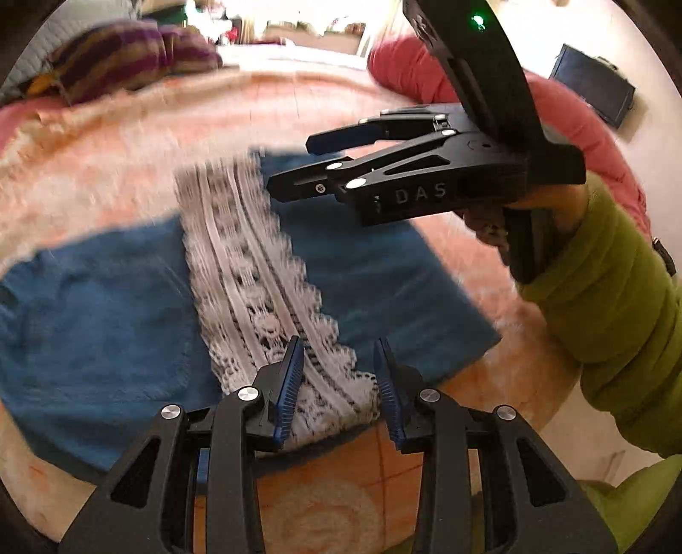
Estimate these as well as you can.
Input: Distance, the point at (218,220) to the point at (174,105) in cm?
Output: 39.9 cm
Input: Distance, the point at (145,278) to the point at (386,178) in cm?
Output: 15.1 cm
Input: Distance, the point at (288,265) to the point at (505,398) in cm?
Output: 17.8 cm
Input: Given 70 cm, is the point at (174,105) nearer the camera than that? (Y/N)
Output: Y
Input: the depth at the point at (505,398) in cm?
Output: 14.8 cm.
Input: What's the distance to the point at (218,220) from the camera position in cm?
Output: 15.8 cm from the camera.
Input: How far from the camera would you say the point at (145,278) is in cm?
Output: About 13.3 cm from the camera.
